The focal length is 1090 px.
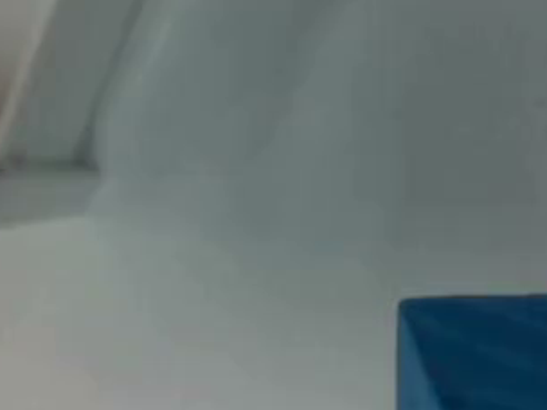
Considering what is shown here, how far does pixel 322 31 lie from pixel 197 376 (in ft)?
0.29

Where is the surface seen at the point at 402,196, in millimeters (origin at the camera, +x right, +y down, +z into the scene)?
(31, -2, 265)

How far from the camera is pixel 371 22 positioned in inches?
10.50

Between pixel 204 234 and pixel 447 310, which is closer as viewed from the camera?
pixel 447 310

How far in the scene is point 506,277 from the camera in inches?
10.36

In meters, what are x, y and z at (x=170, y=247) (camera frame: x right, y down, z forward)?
(-0.025, 0.010, 0.267)

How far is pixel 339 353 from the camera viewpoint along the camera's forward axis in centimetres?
26.4

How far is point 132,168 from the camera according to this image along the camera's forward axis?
268 millimetres

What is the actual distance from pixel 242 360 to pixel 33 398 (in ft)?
0.17

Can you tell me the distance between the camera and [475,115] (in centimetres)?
26.5

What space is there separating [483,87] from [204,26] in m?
0.07

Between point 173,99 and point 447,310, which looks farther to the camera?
point 173,99

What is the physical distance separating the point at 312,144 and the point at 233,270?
3.6 cm

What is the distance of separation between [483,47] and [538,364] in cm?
14.7

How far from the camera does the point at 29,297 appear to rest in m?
0.27

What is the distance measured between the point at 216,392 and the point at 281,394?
0.02 metres

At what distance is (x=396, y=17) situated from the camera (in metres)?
0.27

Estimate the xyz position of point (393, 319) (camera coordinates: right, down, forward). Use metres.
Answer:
(0.029, 0.028, 0.264)

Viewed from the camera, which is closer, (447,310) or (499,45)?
(447,310)

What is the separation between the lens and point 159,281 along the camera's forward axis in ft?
0.88

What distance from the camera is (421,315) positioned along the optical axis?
147 mm
